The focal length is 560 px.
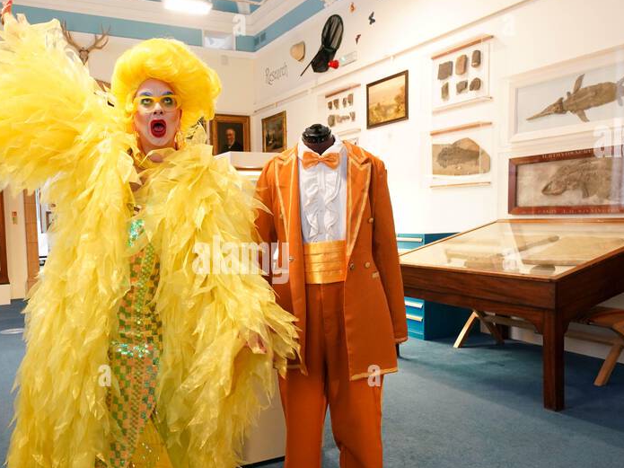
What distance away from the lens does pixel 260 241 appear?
212 centimetres

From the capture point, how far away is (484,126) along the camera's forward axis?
20.1 feet

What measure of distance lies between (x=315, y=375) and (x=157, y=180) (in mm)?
877

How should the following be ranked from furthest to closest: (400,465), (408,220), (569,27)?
(408,220)
(569,27)
(400,465)

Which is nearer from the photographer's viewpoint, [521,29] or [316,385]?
[316,385]

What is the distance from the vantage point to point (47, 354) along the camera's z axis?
70.1 inches

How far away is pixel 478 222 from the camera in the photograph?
6.22 meters

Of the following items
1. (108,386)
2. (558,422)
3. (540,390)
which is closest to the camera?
(108,386)

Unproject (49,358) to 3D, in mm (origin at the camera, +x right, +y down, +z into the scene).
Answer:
(-861, 408, 1726)

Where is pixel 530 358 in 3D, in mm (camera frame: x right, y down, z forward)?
(1859, 1103, 5068)

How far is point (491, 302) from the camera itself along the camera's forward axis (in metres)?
4.12

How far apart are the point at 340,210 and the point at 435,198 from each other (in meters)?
4.96

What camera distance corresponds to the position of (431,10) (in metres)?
6.73

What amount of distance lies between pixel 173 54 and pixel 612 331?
460 cm

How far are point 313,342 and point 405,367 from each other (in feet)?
9.92

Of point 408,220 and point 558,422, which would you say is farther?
point 408,220

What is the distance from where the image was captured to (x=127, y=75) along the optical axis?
198 centimetres

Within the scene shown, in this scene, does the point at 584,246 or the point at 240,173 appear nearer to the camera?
the point at 240,173

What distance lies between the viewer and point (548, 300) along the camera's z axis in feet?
12.2

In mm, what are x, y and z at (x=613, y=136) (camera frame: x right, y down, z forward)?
(2382, -739, 5018)

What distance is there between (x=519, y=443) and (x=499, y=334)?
255cm

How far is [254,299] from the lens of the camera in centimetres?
181

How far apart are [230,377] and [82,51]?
814 cm
